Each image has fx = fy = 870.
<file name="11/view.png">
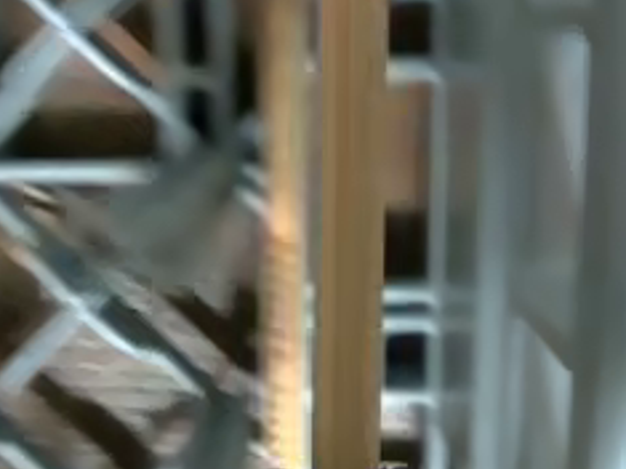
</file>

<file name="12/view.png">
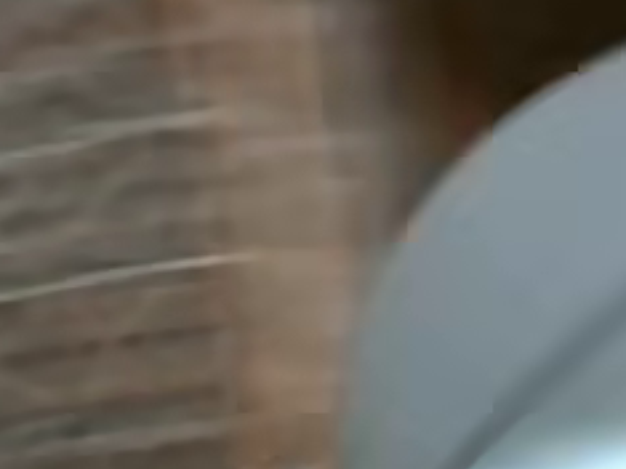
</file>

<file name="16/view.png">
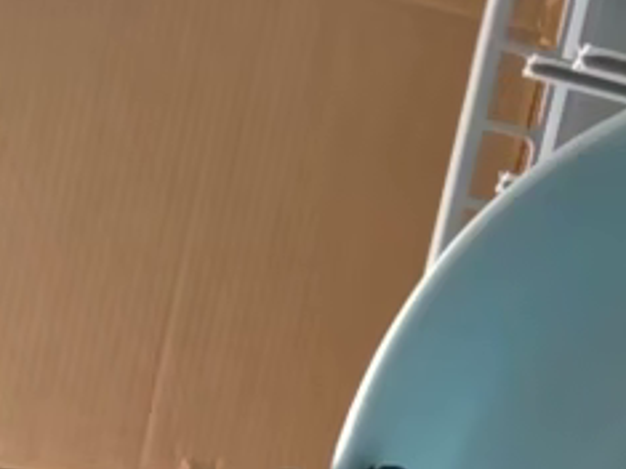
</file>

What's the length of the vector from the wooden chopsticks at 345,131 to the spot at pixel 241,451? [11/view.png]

Around 0.121 m.

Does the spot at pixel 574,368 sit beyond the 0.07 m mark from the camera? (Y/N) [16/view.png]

Y.

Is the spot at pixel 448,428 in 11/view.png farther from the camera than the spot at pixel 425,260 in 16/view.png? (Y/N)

N.

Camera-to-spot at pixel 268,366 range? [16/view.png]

Around 0.620 m.

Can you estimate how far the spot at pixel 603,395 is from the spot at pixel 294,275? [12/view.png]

Around 0.199 m.

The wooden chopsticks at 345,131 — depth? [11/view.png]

Around 0.078 m.

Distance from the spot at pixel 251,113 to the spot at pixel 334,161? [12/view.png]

Around 0.036 m.

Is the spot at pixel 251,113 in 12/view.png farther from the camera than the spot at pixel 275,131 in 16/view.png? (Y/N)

N.

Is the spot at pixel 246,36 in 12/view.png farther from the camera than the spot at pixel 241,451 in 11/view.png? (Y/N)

Y.

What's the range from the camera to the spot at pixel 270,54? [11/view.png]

Around 0.162 m.

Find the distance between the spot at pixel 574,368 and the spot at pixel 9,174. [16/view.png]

Around 0.527 m.

